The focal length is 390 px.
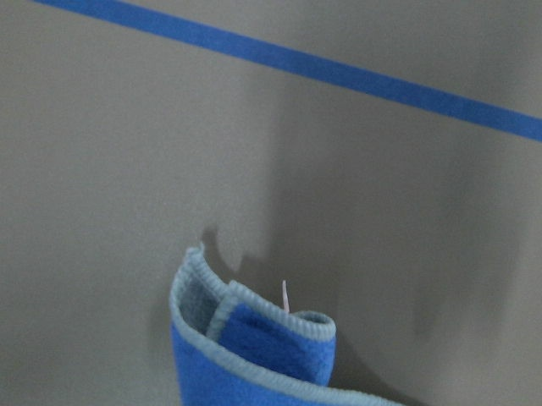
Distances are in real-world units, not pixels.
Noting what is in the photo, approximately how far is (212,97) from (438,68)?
4.50 inches

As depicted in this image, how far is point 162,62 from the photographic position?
192 millimetres

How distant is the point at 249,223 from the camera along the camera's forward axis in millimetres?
198

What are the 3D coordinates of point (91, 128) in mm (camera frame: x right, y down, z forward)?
(-88, -36, 193)

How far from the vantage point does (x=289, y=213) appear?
0.647ft

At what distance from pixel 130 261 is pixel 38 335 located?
0.059 meters

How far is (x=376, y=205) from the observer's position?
0.198 meters

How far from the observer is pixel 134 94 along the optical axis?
192mm

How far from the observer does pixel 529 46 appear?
0.199 m

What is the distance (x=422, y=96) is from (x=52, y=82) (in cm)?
18.3

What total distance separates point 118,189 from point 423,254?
0.158 m

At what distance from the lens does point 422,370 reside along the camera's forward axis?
20.5 centimetres

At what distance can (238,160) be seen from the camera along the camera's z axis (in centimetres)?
19.5

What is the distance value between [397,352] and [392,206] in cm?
7.6

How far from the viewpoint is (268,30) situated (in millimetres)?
192

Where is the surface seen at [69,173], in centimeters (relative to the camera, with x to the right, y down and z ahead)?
(-9.9, -1.4, 19.3)

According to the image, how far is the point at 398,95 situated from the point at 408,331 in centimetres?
12.2

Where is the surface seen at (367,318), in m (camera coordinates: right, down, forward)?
(0.050, 0.060, 0.203)
